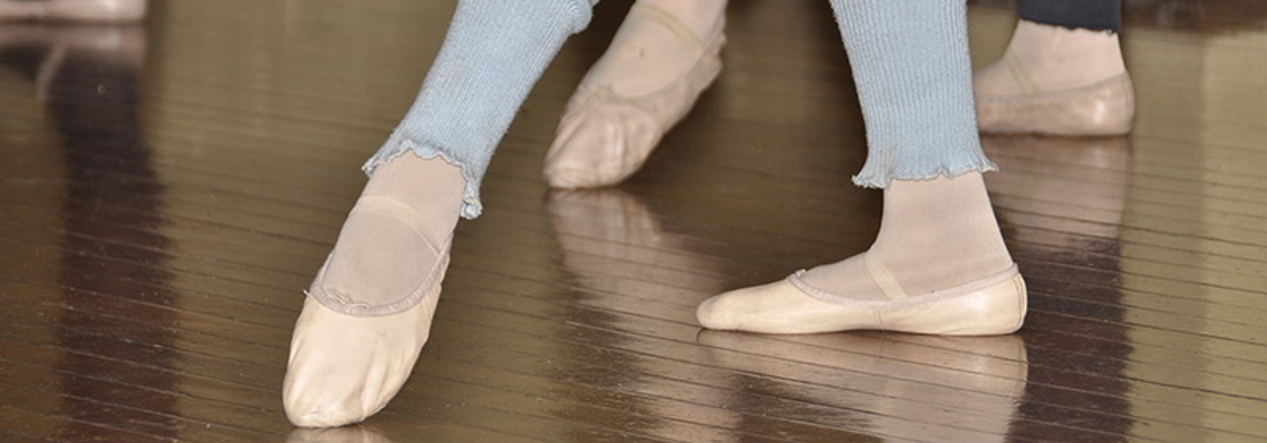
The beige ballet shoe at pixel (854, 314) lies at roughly 5ft from the camera.
